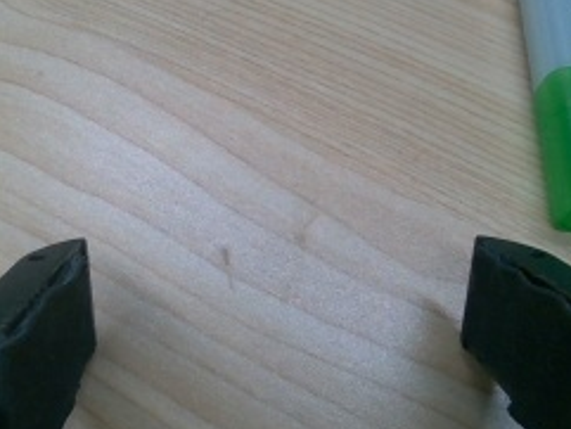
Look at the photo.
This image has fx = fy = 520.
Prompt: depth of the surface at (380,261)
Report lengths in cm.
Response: Approx. 11.7 cm

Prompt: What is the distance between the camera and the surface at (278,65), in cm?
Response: Approx. 14.6 cm

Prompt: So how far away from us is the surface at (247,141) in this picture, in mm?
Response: Approx. 131 mm

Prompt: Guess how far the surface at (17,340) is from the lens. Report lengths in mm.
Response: Approx. 59 mm

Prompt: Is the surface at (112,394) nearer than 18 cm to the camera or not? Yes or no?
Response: Yes

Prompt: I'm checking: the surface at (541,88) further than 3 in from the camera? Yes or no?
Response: Yes

